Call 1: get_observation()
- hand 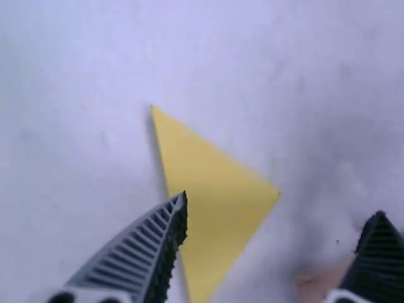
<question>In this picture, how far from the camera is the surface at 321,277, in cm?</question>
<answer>13.4 cm</answer>
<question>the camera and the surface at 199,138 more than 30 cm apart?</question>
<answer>no</answer>
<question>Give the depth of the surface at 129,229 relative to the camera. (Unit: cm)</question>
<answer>10.1 cm</answer>
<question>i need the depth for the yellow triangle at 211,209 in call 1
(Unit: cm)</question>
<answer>13.5 cm</answer>
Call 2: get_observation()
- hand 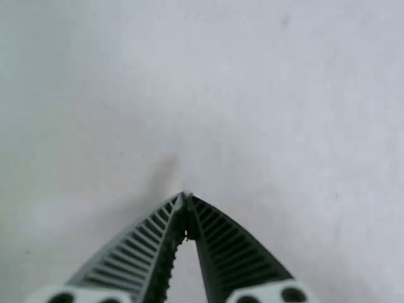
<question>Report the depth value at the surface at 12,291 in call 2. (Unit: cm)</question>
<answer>14.4 cm</answer>
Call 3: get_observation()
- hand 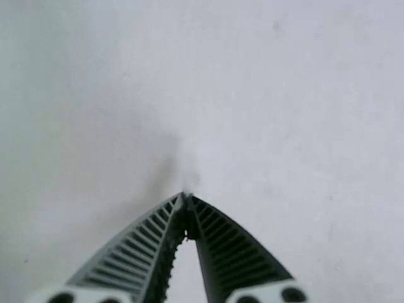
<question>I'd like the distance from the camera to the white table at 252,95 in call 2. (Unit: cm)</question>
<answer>12.8 cm</answer>
